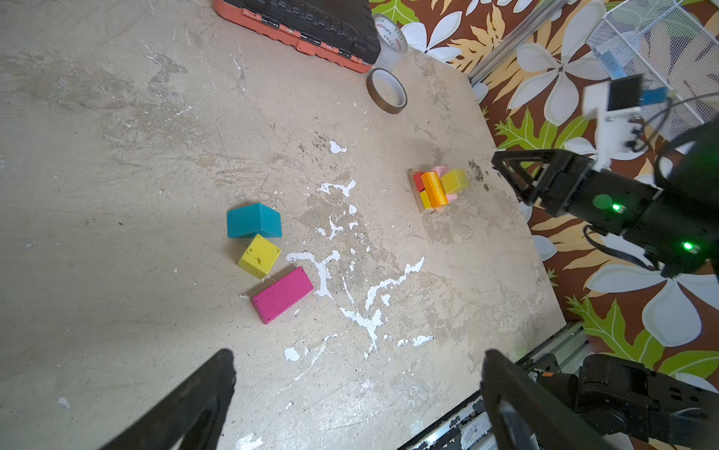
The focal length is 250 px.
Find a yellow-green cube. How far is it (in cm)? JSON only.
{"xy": [260, 255], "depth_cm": 25.3}
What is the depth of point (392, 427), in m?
0.297
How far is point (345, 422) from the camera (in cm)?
27.2
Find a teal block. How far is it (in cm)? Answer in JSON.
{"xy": [255, 219], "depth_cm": 26.7}
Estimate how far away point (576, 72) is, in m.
0.631
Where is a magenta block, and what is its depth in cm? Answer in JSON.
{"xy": [285, 293], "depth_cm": 26.9}
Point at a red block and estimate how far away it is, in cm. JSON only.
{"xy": [418, 175], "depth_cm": 44.0}
